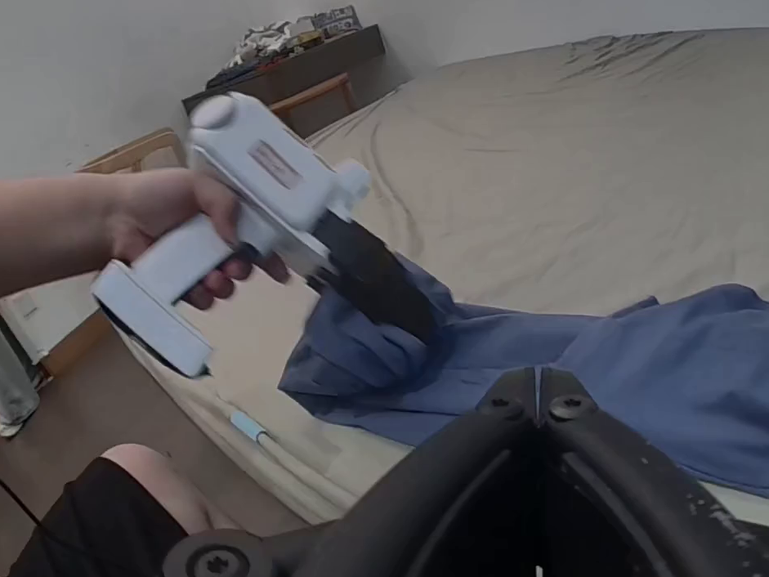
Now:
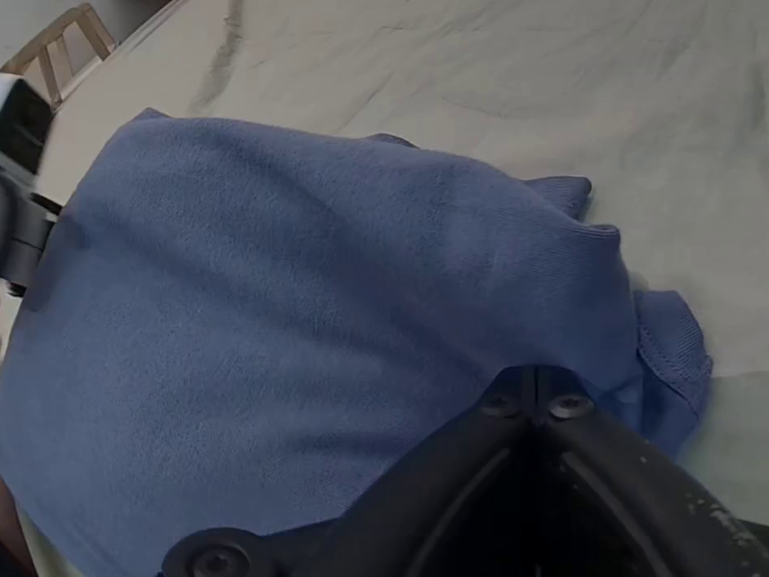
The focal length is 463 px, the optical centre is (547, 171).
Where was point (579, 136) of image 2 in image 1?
[660, 282]
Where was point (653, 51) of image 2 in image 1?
[688, 245]
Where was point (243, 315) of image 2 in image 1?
[553, 342]
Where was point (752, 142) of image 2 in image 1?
[729, 281]
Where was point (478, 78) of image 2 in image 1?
[607, 257]
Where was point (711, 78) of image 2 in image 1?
[713, 256]
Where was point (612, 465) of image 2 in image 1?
on the gripper
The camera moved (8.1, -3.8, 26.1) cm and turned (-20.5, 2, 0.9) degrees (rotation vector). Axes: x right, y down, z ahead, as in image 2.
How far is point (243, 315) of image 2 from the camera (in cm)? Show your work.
In image 1: (553, 342)
Lens distortion: too large to triangulate
Depth by eye ≈ 11.2 cm
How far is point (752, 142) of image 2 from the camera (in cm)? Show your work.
In image 1: (729, 281)
Lens distortion: too large to triangulate
Depth by eye ≈ 16.0 cm
